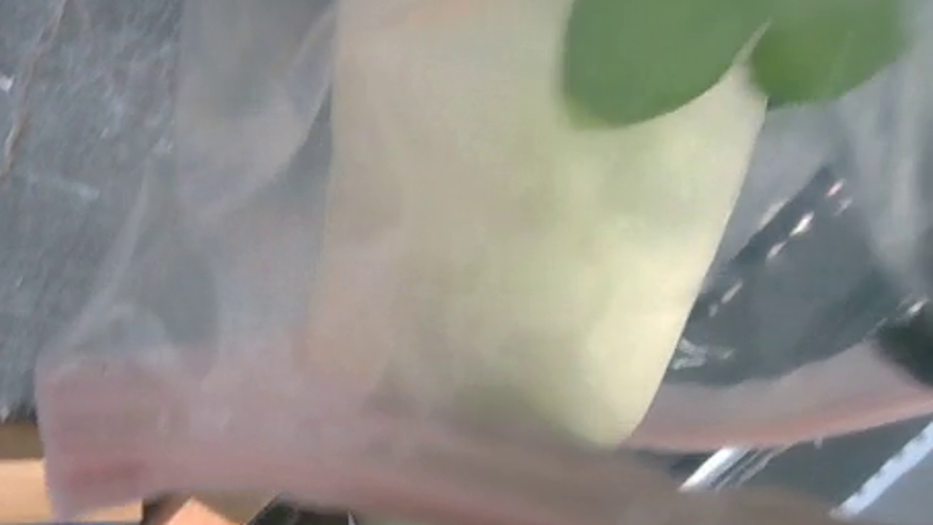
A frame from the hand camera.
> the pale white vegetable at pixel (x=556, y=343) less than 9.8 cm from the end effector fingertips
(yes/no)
yes
